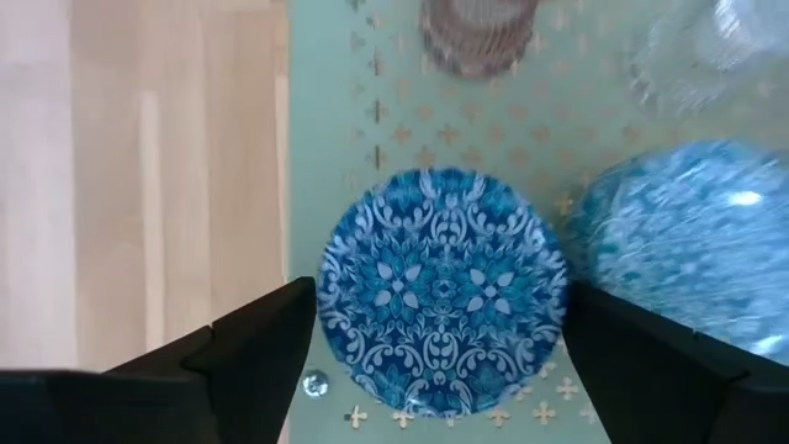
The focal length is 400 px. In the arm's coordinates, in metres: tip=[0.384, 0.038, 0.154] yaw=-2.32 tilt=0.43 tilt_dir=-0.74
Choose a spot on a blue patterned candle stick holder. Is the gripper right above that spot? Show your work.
Blue patterned candle stick holder: pixel (443, 290)
Going straight down, the gripper lands at: (434, 295)
Error right in the image ≈ 0.000 m
Error up in the image ≈ 0.003 m
Image right, in the arm's axes = (cos(yaw), sin(yaw)) = (cos(-2.32), sin(-2.32)) = (-0.681, -0.732)
Image up, in the arm's axes = (-sin(yaw), cos(yaw)) = (0.732, -0.681)
Move = error right × image right + error up × image up = 0.000 × (-0.681, -0.732) + 0.003 × (0.732, -0.681) = (0.002, -0.002) m
Goal = tip + move = (0.384, 0.038) + (0.002, -0.002) = (0.386, 0.036) m
Distance to move = √(0.002² + (-0.002)²) = 0.003 m
Lined up (within 0.02 m)? 0.003 < 0.02, so yes
